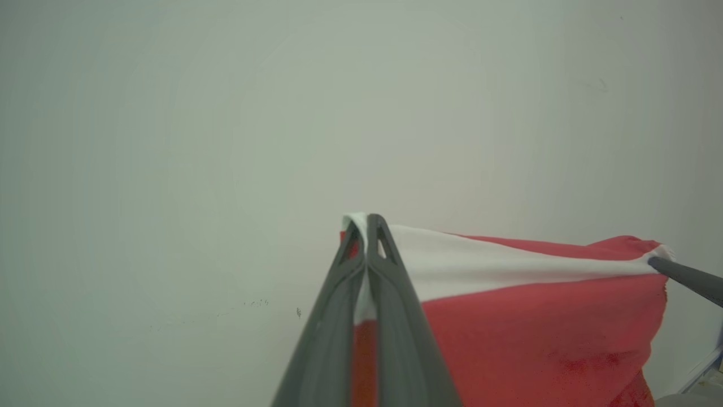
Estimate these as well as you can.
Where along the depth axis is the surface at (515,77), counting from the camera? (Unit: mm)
452 millimeters.

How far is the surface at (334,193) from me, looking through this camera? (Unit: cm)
41.2 centimeters.

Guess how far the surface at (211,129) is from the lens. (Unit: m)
0.351 meters.

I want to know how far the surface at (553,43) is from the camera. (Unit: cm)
46.6 centimeters.

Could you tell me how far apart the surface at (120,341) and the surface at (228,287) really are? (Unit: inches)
4.1 inches.

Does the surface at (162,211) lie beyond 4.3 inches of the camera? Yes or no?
Yes.

